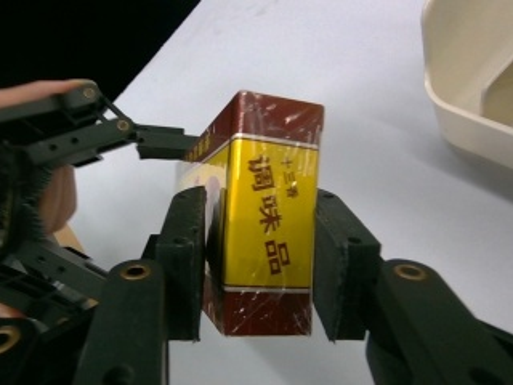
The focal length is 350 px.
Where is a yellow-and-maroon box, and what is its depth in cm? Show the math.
Location: (250, 159)
Edge pixels: (239, 333), (254, 91)
Size in the image = √((254 − 239)² + (333 − 91)²) = 242 px
Actual size ≈ 5.8 cm
Distance from the camera = focal length × actual size ÷ size in the image = 350 × 5.8 ÷ 242 = 8.4 cm
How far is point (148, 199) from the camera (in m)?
0.34
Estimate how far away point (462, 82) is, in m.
0.21
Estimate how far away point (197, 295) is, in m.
0.08
